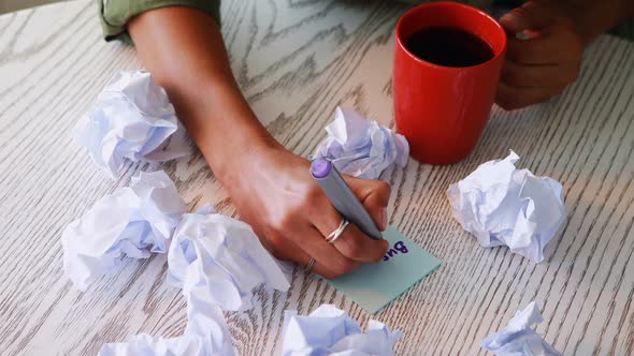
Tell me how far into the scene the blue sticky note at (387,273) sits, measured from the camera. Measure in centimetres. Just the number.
74.6
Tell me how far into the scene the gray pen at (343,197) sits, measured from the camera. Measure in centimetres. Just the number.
70.8
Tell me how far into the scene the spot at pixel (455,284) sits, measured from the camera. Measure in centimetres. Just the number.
74.1
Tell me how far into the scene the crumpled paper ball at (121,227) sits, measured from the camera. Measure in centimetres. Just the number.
74.8
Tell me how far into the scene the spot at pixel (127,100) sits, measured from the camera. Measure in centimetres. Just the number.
81.2
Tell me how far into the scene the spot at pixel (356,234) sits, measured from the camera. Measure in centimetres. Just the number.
72.5
